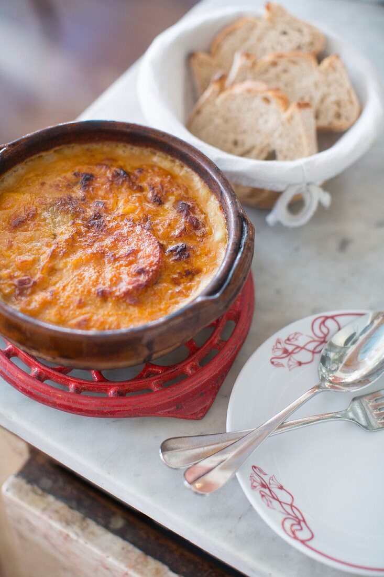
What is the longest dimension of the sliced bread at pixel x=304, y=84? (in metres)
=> 0.118 m
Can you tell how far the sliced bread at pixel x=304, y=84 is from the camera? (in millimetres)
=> 691 mm
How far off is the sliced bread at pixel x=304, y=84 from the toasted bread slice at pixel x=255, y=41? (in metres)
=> 0.067 m
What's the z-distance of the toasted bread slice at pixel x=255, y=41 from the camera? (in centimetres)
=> 71.8 cm
